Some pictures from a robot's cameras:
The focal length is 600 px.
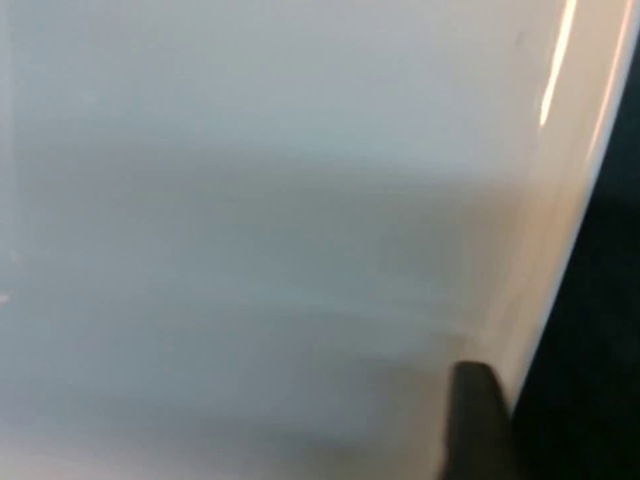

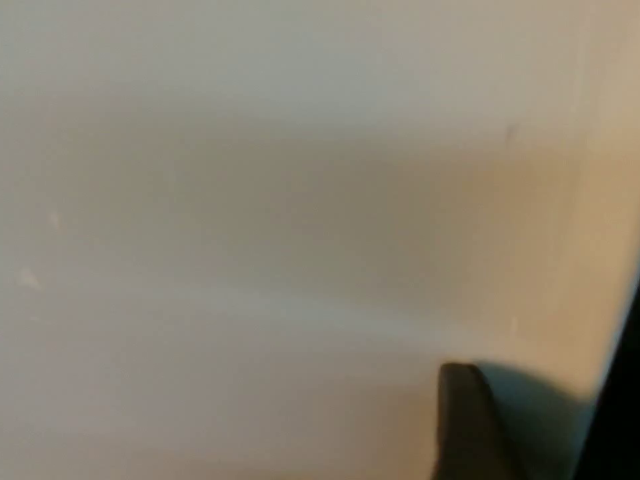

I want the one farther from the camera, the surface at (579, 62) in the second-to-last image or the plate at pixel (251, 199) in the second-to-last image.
the plate at pixel (251, 199) in the second-to-last image

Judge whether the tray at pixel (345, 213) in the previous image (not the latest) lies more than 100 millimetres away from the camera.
yes

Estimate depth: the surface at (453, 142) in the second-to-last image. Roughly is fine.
159 millimetres

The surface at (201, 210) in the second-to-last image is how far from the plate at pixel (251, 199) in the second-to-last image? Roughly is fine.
16 millimetres

